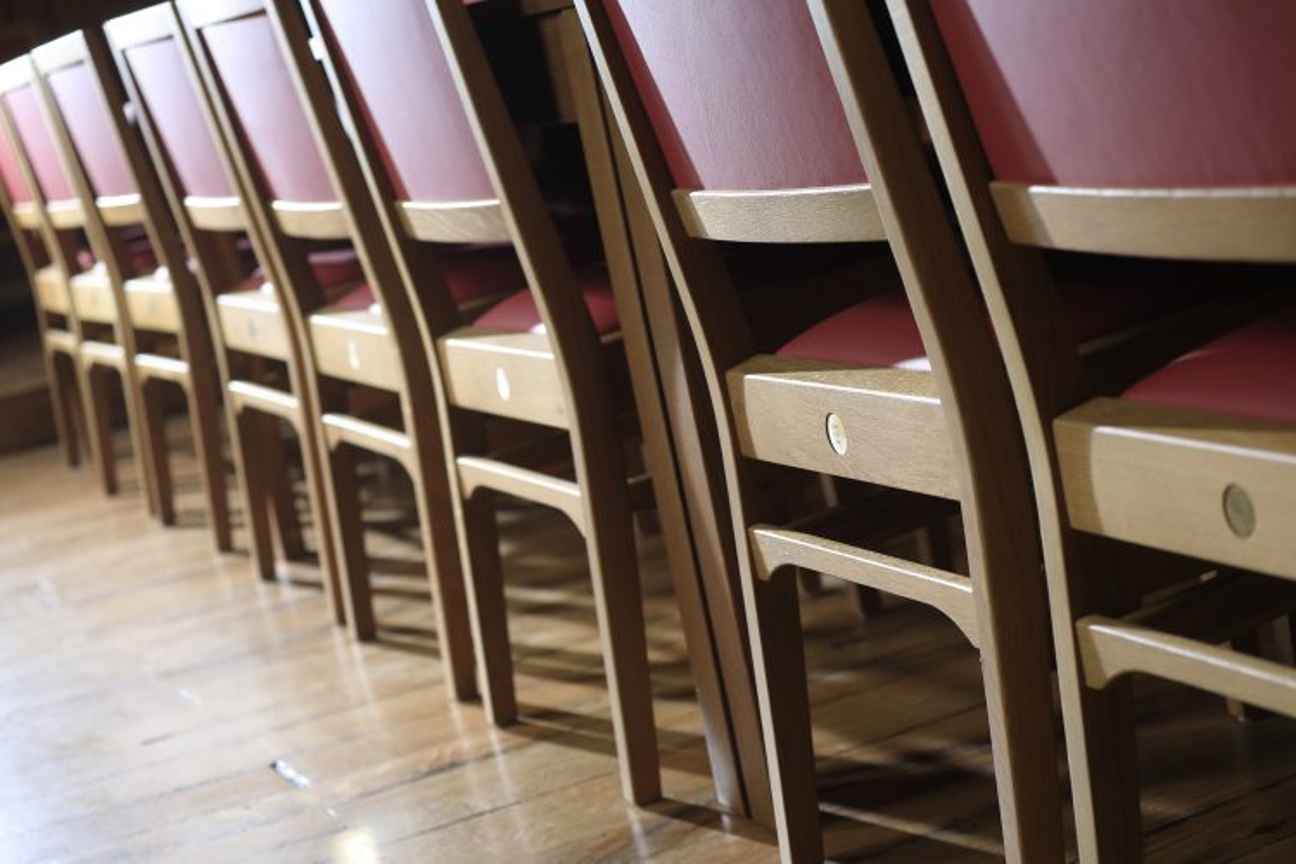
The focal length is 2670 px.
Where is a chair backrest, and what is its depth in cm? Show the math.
Location: (177, 116)
Opposite edges: (109, 23), (213, 197)
Size in pixels = √((213 − 109)² + (197 − 23)²) = 203 px
True size ≈ 32.0 cm
Depth = focal length × true size ÷ size in pixels = 2670 × 32.0 ÷ 203 = 420.9 cm
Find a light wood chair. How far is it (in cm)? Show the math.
Location: (135, 268)
Opposite edges: (68, 35), (223, 548)
Size in pixels = √((223 − 68)² + (548 − 35)²) = 536 px
True size ≈ 93.3 cm
Depth = focal length × true size ÷ size in pixels = 2670 × 93.3 ÷ 536 = 464.8 cm
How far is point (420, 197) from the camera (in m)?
3.350
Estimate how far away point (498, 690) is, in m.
3.507
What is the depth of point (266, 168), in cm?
385.7
